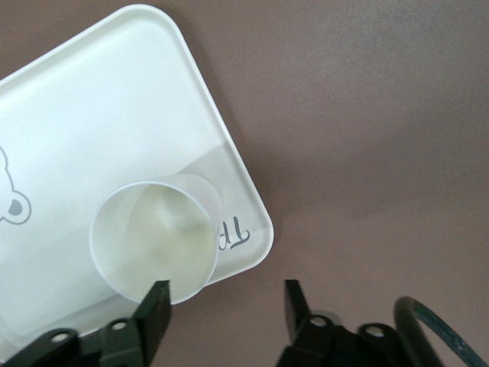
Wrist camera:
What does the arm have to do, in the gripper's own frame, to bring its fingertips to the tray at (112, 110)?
0.096 m left, 0.110 m up, 0.087 m forward.

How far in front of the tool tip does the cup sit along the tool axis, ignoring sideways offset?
0.076 m.

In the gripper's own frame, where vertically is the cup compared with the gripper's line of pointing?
0.016 m up.

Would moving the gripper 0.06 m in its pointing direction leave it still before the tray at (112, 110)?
Yes.

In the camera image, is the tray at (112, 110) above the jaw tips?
Yes.

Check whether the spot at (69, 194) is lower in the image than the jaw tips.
No.

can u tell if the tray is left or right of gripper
Left.

